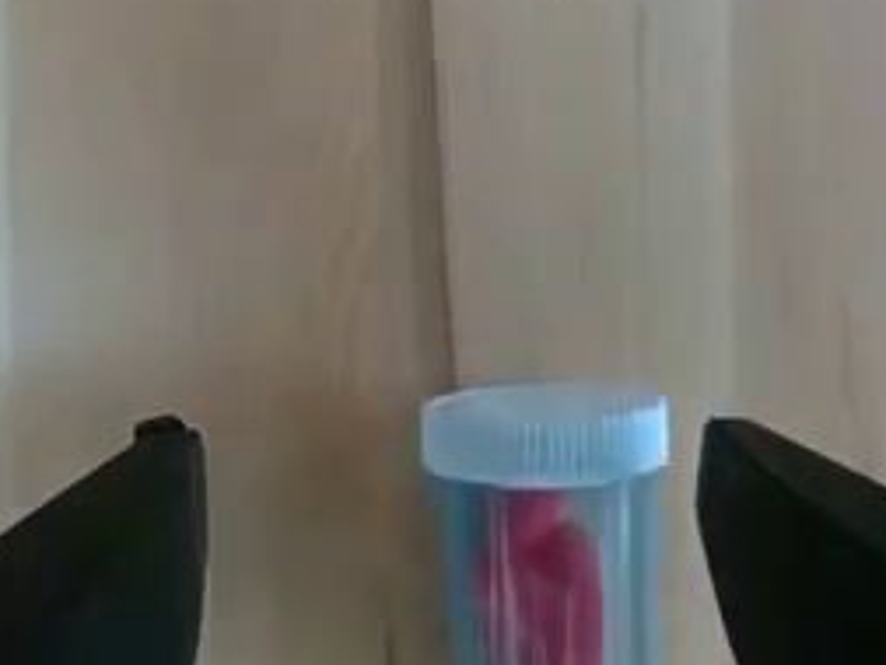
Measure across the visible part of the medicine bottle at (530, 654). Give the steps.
Actual size ≈ 2.4 cm
Opposite edges: (453, 654), (660, 654)
Size in the image = 660 - 453 = 207 px
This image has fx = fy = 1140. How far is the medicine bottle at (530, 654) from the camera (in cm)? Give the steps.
Distance from the camera = focal length × actual size / size in the image = 1140 × 2.4 / 207 = 13.2 cm
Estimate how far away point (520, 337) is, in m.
0.134
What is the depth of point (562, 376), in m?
0.134
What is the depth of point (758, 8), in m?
0.136
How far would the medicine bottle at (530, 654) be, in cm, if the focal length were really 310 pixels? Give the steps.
Distance from the camera = focal length × actual size / size in the image = 310 × 2.4 / 207 = 3.6 cm
